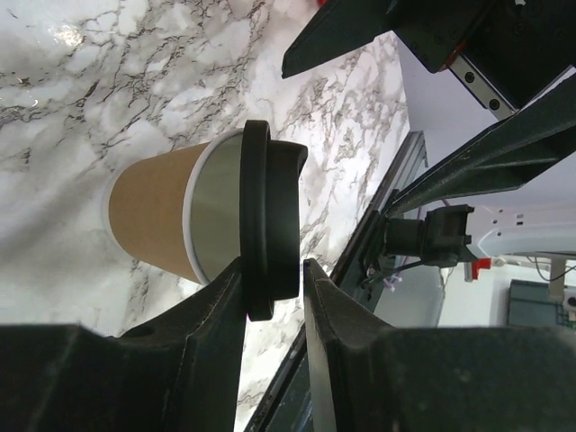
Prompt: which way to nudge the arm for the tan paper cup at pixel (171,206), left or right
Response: It's left for the tan paper cup at pixel (171,206).

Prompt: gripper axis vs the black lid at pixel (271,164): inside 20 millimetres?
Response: No.

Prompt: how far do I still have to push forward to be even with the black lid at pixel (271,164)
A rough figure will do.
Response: 2 centimetres from the fingertips.

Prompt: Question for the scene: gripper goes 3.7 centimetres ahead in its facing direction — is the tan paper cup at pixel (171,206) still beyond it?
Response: No.

